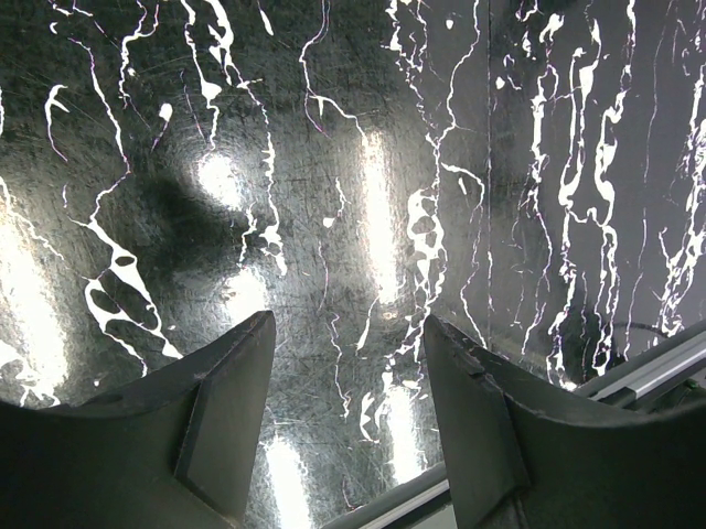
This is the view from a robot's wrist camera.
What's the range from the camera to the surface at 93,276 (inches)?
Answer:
approx. 7.1 in
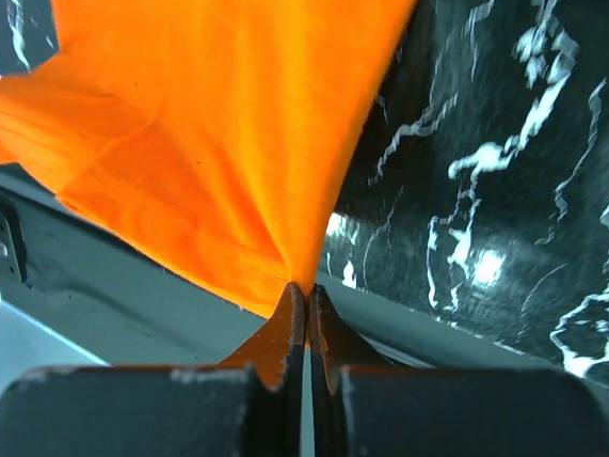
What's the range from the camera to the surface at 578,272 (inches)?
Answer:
approx. 6.2 in
